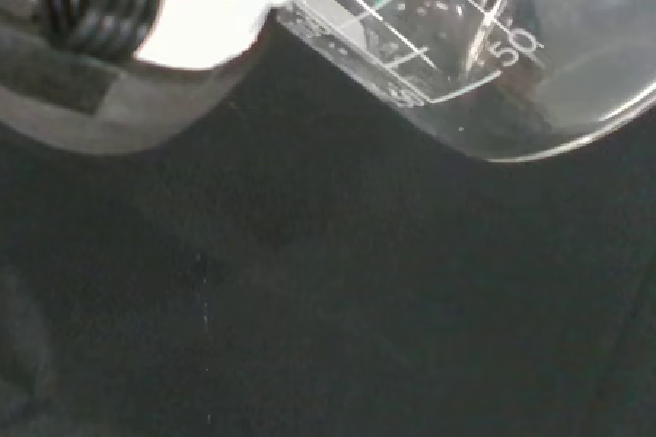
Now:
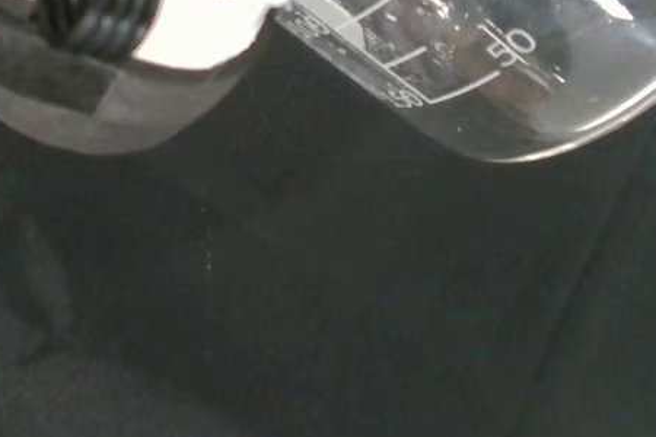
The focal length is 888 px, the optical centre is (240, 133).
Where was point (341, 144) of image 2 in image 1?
[347, 186]
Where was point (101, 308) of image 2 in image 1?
[88, 365]
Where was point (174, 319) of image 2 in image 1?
[169, 378]
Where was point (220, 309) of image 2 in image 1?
[220, 366]
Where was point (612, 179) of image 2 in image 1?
[653, 221]
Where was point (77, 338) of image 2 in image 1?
[63, 399]
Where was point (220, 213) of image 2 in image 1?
[217, 261]
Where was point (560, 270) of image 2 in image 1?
[600, 321]
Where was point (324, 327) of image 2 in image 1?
[336, 385]
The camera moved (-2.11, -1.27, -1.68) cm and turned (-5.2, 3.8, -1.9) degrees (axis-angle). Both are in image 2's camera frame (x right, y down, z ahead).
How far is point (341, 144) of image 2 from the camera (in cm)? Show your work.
In image 1: (347, 186)
Lens distortion: small
Corrected for the turn = (347, 186) rotated by (5.2, -3.8, 1.9) degrees = (287, 108)
Shift in x = 287 - 341 = -54 px
Pixels from centre = 287 - 240 = 47 px
Depth = (focal length * move right - pixels from centre * move ahead) / shift = (888 * (-2.11) - 47 * (-1.68)) / (-54) = (-1873.68 - (-78.96)) / (-54) = -1794.72 / (-54) = 33.2 cm
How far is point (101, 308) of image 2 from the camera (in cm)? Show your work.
In image 1: (88, 365)
Lens distortion: small
Corrected for the turn = (88, 365) rotated by (5.2, -3.8, 1.9) degrees = (24, 277)
Shift in x = 24 - 101 = -77 px
Pixels from centre = 24 - 240 = -216 px
Depth = (focal length * move right - pixels from centre * move ahead) / shift = (888 * (-2.11) - (-216) * (-1.68)) / (-77) = (-1873.68 - 362.88) / (-77) = -2236.56 / (-77) = 29.0 cm
